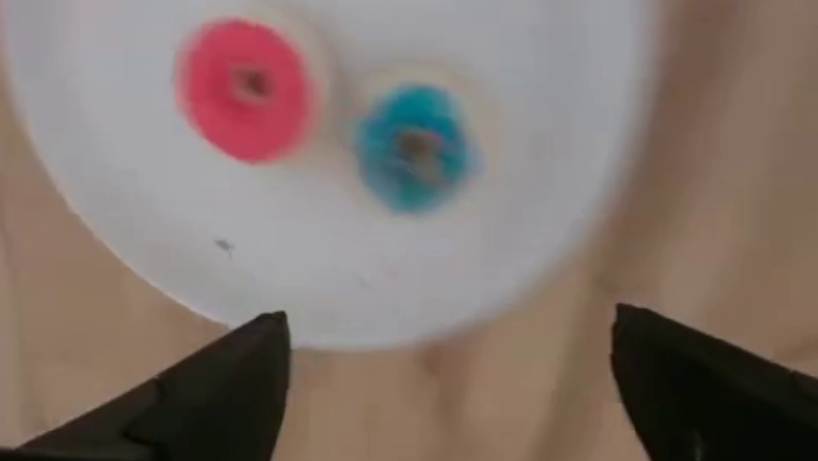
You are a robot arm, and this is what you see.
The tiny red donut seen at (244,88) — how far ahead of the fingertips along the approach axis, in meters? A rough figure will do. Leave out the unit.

0.11

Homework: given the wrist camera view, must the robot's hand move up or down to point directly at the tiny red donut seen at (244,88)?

up

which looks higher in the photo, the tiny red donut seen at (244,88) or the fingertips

the tiny red donut seen at (244,88)

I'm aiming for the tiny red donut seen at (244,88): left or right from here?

left

